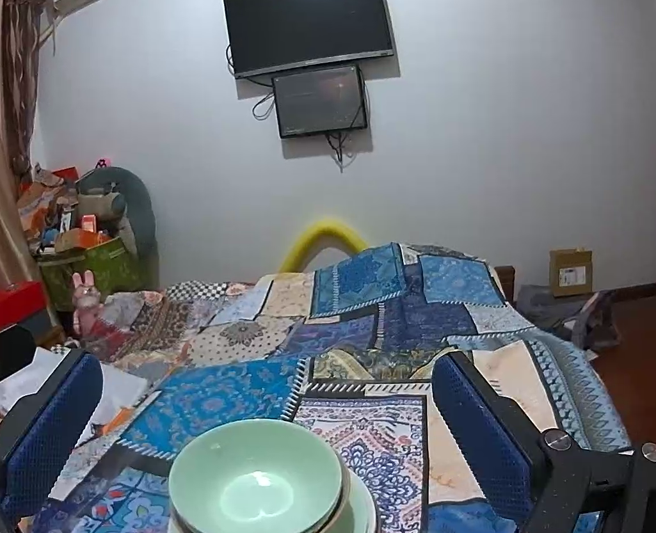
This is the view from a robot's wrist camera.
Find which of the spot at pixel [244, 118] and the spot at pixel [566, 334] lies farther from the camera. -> The spot at pixel [244, 118]
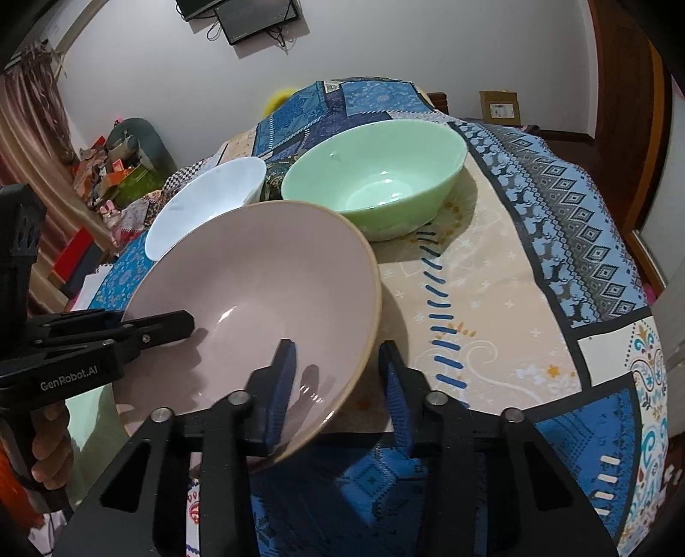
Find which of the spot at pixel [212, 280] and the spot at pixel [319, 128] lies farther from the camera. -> The spot at pixel [319, 128]
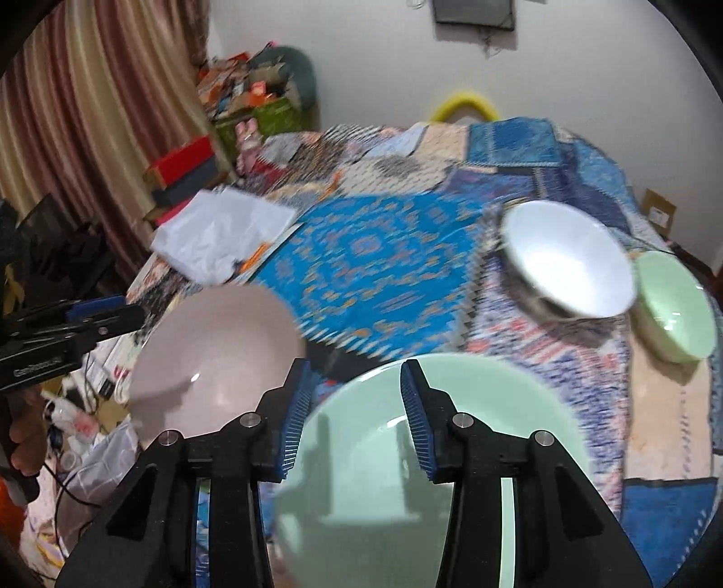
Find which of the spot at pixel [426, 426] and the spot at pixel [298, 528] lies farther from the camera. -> The spot at pixel [298, 528]
